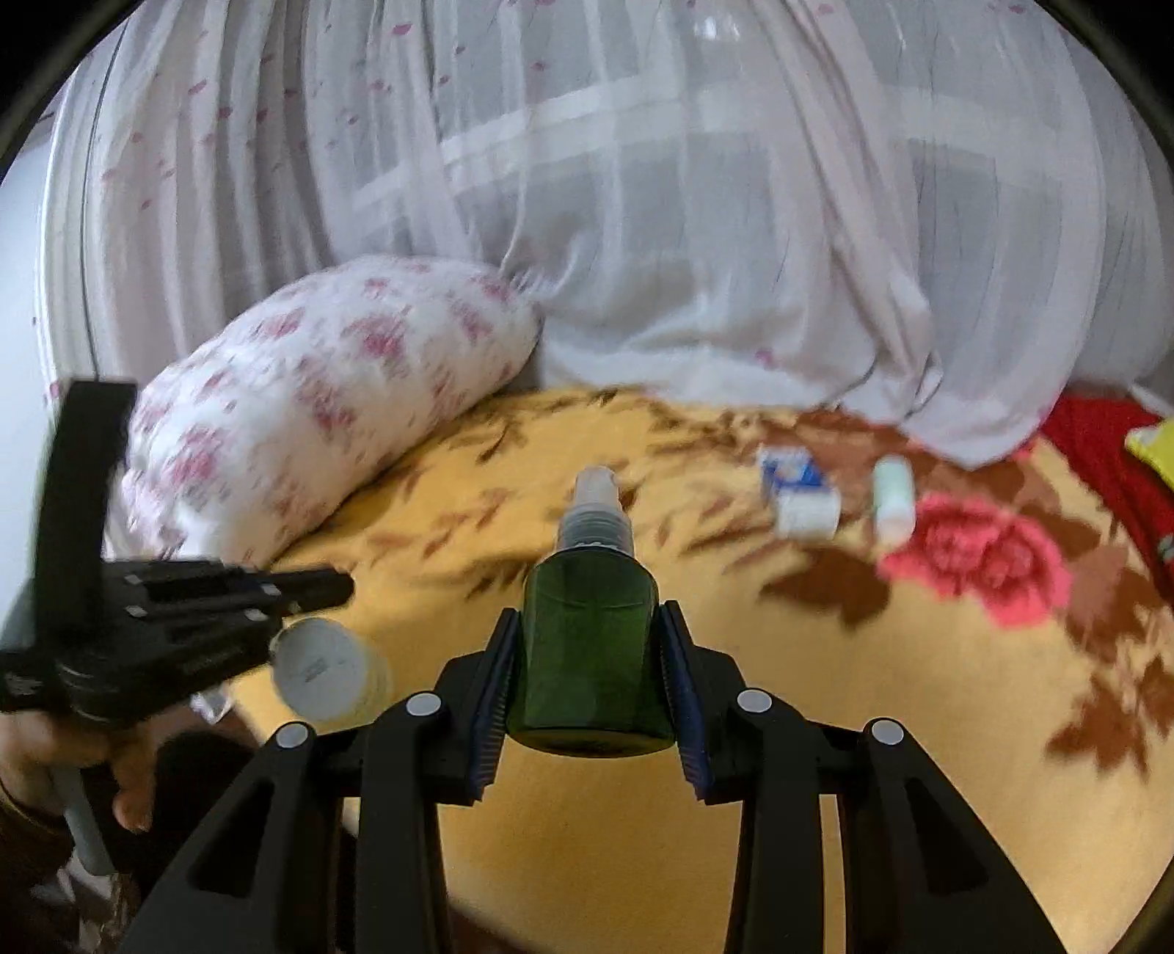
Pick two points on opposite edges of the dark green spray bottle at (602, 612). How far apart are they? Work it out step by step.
Physical size ≈ 3.5 cm
Edges: (521, 622), (659, 606)
Size in pixels = √((659 - 521)² + (622 - 606)²) = 139 px
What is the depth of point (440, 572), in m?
0.36
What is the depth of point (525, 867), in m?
0.14
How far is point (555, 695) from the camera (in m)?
0.09
